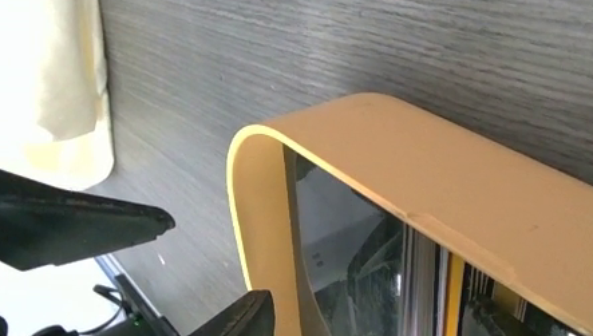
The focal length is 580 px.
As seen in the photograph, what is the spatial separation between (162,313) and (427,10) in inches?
20.79

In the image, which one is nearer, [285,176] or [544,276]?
[544,276]

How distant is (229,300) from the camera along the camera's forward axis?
1.254 ft

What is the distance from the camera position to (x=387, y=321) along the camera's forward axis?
151 millimetres

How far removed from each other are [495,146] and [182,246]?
335mm

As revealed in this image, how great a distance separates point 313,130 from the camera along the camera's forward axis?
5.63 inches

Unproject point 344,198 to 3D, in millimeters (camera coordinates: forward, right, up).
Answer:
(157, 13, -9)

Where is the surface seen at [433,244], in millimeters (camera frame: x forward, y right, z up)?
(135, 33, -18)

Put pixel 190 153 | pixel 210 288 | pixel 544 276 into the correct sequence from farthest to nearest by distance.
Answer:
pixel 210 288, pixel 190 153, pixel 544 276

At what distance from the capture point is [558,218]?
10.6 centimetres

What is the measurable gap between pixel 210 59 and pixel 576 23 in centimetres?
18.4

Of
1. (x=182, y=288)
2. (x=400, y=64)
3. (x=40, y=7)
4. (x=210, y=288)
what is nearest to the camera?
(x=400, y=64)

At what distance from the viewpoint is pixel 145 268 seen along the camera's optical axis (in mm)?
588

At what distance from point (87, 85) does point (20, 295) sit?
57.4cm

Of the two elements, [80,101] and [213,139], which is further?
[80,101]

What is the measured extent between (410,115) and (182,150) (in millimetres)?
224

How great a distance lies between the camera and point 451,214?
0.355 ft

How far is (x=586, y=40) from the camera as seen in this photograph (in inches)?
4.35

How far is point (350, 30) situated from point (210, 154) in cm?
15.3

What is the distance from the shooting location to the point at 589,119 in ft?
0.38

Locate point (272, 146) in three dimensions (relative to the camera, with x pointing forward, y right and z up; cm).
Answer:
(17.1, -0.6, 0.6)

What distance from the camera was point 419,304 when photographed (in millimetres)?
142

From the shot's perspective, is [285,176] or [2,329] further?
[2,329]
